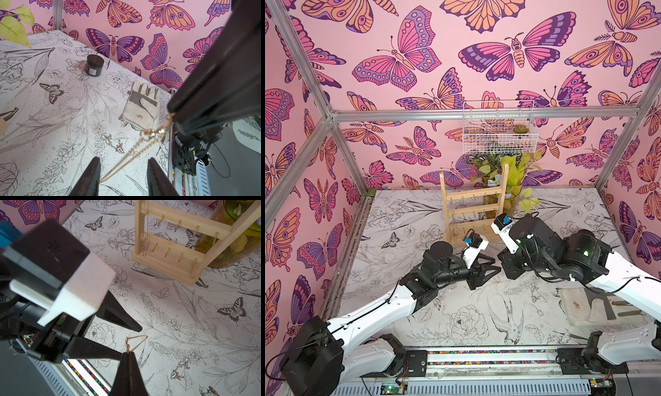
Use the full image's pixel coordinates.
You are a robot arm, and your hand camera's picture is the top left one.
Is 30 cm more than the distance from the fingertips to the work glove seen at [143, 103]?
no
